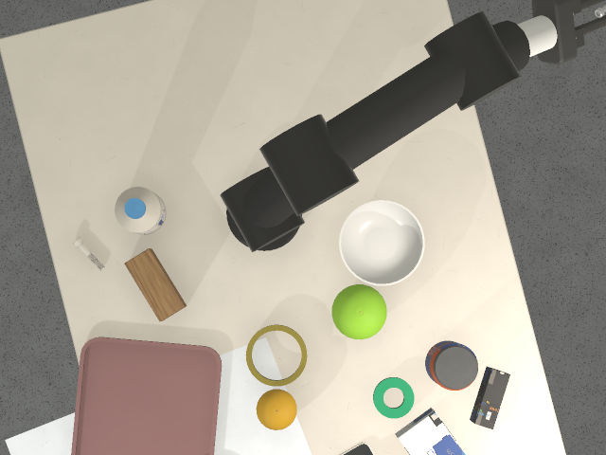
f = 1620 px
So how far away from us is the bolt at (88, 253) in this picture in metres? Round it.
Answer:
~2.5 m
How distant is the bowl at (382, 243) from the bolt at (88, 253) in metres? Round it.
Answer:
~0.4 m
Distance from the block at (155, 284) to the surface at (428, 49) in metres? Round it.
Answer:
~0.6 m
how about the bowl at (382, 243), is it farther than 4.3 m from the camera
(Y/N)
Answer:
N
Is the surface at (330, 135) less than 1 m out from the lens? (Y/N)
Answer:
N
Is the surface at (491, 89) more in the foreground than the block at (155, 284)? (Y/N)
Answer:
Y
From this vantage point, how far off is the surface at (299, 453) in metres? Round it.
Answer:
~2.5 m
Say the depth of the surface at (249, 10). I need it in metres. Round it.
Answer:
~2.5 m
